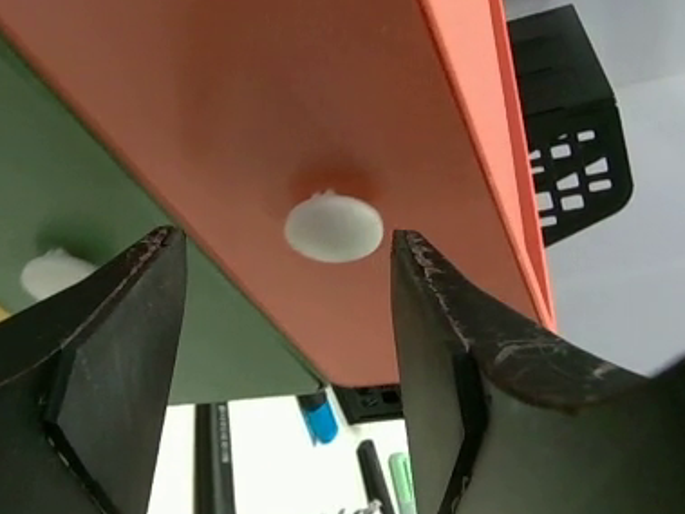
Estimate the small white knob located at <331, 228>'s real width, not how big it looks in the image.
0.8 inches
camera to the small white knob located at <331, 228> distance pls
6.1 inches
